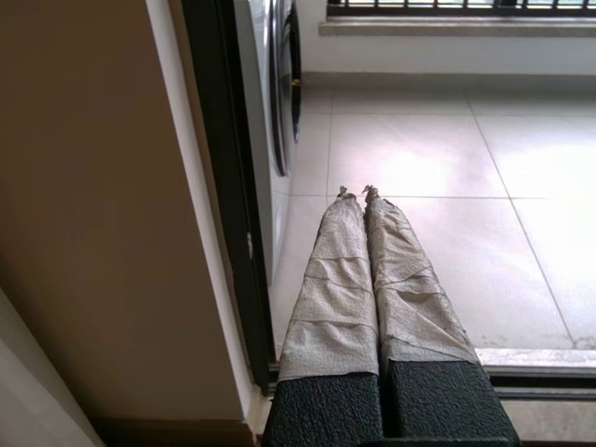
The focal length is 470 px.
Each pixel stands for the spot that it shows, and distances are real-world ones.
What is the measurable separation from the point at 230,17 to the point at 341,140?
4.447 feet

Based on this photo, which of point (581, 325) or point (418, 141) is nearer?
point (581, 325)

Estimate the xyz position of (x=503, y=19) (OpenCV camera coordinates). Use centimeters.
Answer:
(92.0, -91.0, 207.5)

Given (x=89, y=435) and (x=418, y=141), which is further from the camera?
(x=418, y=141)

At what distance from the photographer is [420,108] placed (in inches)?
78.16

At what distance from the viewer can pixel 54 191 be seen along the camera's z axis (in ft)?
1.71

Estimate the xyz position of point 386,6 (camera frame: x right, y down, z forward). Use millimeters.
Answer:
(406, -982, 2146)

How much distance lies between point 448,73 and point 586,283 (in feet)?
4.04

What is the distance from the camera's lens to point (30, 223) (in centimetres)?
54.9

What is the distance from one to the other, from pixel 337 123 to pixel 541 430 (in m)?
1.35

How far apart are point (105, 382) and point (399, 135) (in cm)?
141.6

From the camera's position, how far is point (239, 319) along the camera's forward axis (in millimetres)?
806

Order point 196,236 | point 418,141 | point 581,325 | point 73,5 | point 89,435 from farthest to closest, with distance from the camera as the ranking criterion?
1. point 418,141
2. point 581,325
3. point 89,435
4. point 196,236
5. point 73,5

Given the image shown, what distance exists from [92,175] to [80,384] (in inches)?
16.52

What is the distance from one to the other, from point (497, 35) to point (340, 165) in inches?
38.19

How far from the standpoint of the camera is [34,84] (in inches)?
17.49

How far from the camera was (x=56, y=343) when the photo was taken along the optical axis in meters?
0.69

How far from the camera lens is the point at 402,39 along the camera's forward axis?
2.06m

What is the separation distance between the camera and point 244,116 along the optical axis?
580 mm

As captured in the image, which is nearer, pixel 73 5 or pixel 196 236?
pixel 73 5

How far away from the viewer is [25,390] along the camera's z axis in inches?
23.21

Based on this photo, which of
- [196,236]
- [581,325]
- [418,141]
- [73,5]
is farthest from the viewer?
[418,141]

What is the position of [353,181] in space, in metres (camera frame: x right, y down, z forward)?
(0.193, -0.142, 1.627)
